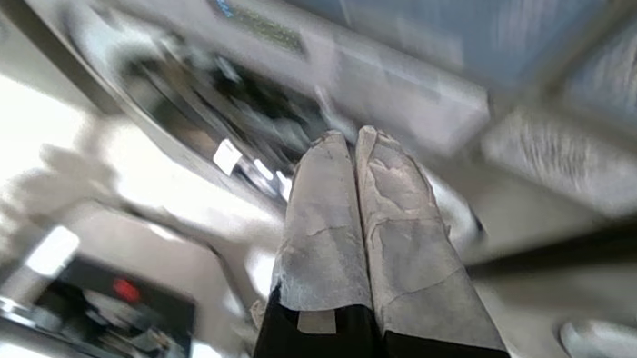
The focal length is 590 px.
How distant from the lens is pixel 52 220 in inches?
49.84

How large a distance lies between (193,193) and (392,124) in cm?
89.9

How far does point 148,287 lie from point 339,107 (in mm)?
922

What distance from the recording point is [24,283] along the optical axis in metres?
1.203

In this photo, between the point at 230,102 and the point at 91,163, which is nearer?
the point at 230,102

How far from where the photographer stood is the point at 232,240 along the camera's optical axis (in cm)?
125.2

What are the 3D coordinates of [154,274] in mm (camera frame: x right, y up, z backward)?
(-347, -201, -1243)

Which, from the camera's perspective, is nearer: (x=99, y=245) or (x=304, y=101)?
(x=304, y=101)

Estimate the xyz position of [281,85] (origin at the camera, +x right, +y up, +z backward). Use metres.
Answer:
(-0.029, 0.071, -0.449)

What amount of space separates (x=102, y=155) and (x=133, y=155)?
0.069 meters

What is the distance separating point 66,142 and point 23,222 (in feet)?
0.644

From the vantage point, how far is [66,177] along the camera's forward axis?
1.275m

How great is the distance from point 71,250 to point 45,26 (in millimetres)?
558

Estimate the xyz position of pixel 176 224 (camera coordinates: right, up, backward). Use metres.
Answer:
(-0.303, -0.097, -1.259)

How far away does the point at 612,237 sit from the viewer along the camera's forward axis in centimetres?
57.2

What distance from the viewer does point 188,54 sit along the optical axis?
20.27 inches

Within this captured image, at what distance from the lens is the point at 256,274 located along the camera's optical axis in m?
1.238

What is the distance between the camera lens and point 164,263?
1.245m

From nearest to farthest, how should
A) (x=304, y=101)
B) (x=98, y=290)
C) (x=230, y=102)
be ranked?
(x=304, y=101)
(x=230, y=102)
(x=98, y=290)

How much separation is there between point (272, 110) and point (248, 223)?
67.8 centimetres

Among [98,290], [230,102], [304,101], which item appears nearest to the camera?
[304,101]

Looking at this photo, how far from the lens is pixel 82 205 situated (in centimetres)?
126.8
